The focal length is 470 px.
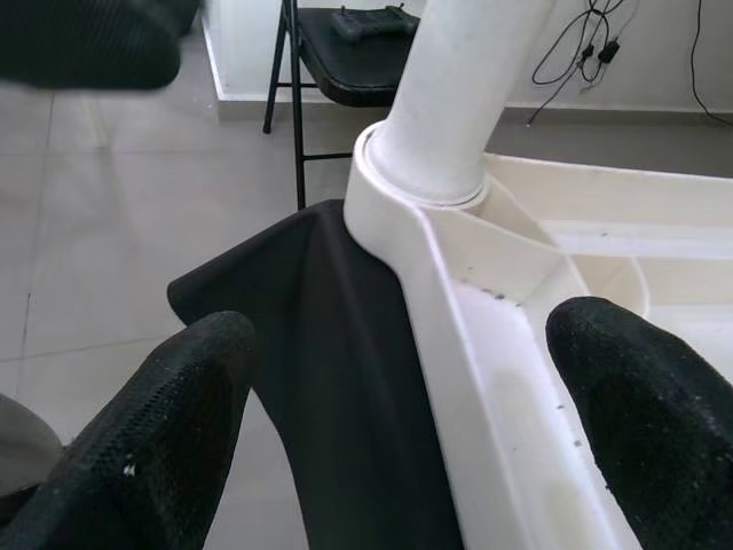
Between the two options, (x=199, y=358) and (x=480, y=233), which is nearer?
(x=199, y=358)

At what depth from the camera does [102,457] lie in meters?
0.058

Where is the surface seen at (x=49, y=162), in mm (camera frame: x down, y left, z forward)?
(-254, 741, 1073)

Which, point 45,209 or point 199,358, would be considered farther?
point 45,209

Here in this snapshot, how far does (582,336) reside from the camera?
0.285 feet

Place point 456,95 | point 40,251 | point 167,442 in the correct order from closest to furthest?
1. point 167,442
2. point 456,95
3. point 40,251

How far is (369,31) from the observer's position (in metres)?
0.960

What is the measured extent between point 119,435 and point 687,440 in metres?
0.075

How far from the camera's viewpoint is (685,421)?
0.062 meters

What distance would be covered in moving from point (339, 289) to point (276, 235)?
0.173 ft

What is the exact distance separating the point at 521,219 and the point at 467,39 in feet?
0.298

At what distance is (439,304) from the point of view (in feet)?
0.607

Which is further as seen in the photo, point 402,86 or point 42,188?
point 42,188

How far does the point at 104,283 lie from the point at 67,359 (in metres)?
0.160

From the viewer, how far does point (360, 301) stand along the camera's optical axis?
22.0cm

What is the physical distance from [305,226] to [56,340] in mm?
810

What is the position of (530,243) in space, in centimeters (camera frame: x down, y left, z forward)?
(-1.2, -7.2, 20.6)

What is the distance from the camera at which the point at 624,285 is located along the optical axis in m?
0.240

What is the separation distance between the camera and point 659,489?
2.66 inches

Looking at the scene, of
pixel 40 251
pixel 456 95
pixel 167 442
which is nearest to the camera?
pixel 167 442

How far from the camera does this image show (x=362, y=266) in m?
0.232

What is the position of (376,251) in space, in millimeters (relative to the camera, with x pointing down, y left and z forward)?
(-10, -4, 232)

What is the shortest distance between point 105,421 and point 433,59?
161 millimetres
